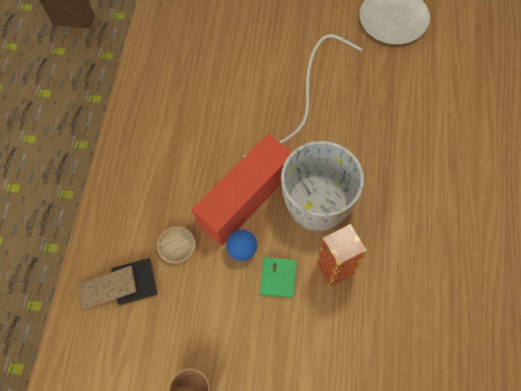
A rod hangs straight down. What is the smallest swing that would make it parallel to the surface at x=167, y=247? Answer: 90°
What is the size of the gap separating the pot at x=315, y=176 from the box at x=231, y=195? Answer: 8 millimetres
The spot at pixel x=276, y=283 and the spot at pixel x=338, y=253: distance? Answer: 173 millimetres
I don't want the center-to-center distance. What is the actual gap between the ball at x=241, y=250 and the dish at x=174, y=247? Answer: 60 millimetres
